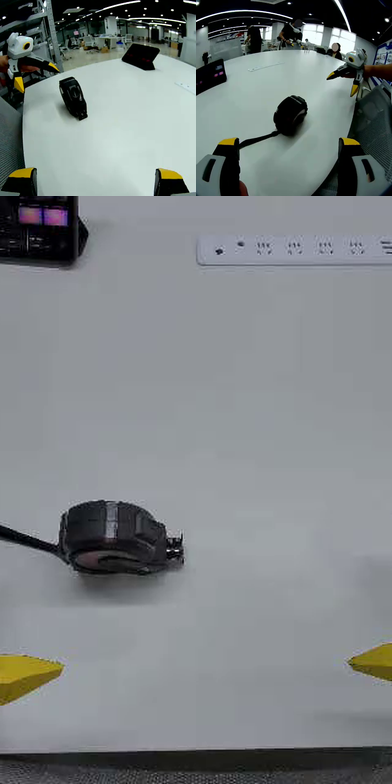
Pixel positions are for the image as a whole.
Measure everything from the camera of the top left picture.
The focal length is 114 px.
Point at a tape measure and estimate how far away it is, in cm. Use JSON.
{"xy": [73, 97], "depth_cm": 26.3}
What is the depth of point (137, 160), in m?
0.188
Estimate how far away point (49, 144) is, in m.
0.229
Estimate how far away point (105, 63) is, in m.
0.598
